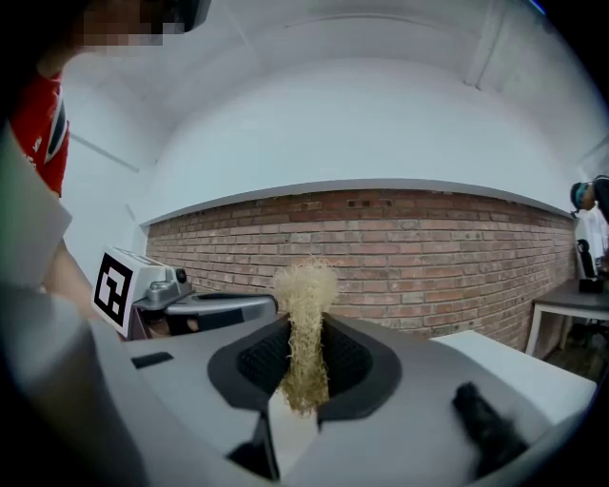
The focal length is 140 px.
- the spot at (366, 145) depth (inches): 23.6
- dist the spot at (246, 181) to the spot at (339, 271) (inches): 27.1
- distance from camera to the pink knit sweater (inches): not in view
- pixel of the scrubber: (307, 323)
